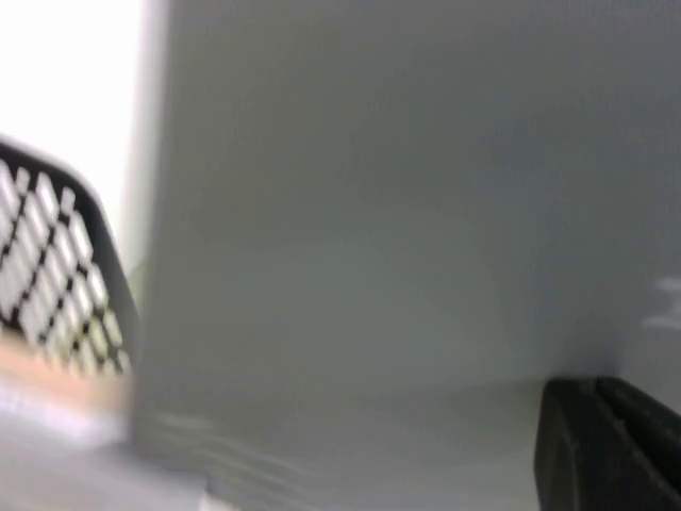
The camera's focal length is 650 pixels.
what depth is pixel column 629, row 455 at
0.086 m from the camera.
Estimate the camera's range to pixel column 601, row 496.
That's 0.077 m.
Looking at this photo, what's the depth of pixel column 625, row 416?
0.098 m.
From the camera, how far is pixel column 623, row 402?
Its depth is about 0.102 m.
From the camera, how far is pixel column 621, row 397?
Depth: 0.104 m.
